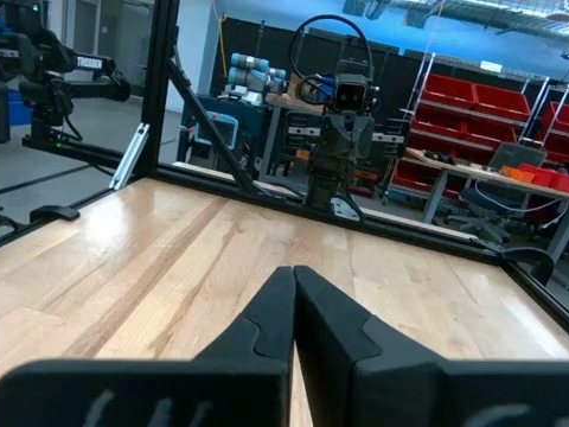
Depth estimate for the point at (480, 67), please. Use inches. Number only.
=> 149.7
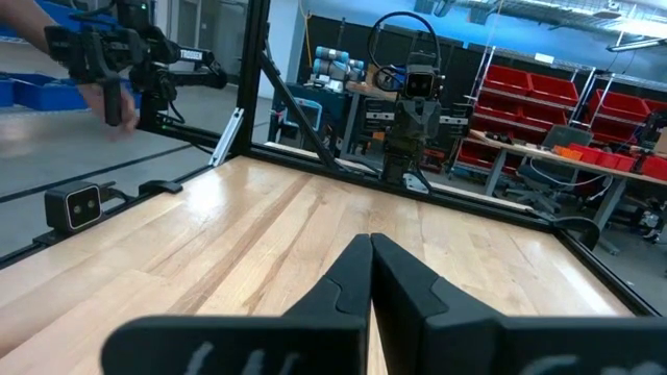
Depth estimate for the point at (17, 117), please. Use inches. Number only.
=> 130.6
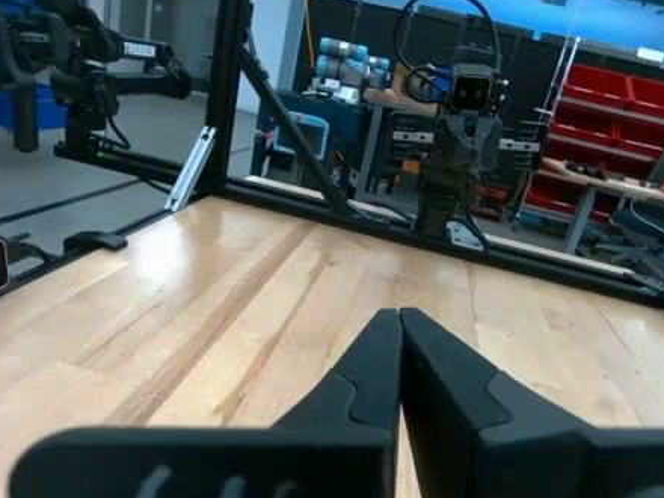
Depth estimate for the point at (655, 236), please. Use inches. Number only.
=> 132.5
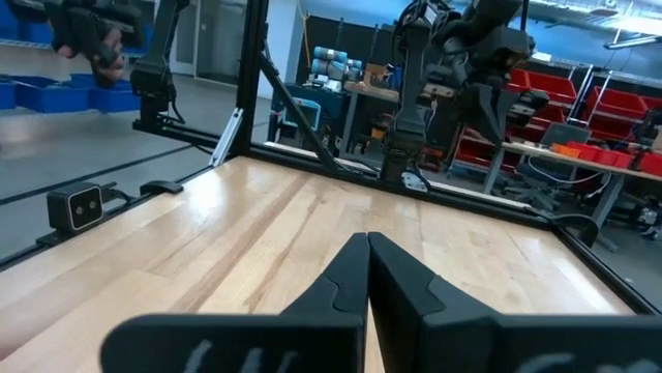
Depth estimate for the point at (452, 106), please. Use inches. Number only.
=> 17.8
